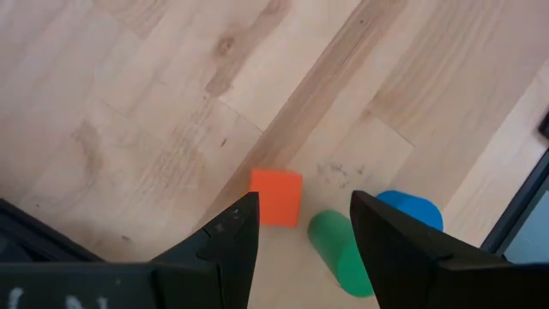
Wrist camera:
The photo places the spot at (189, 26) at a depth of 17.5 cm.
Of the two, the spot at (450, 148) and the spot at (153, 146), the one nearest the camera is the spot at (153, 146).
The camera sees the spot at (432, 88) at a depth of 20.0 cm.
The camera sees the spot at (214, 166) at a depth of 18.2 cm.
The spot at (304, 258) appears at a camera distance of 19.4 cm.
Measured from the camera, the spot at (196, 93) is 17.8 cm away.
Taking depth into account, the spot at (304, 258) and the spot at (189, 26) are 17.2 cm apart.
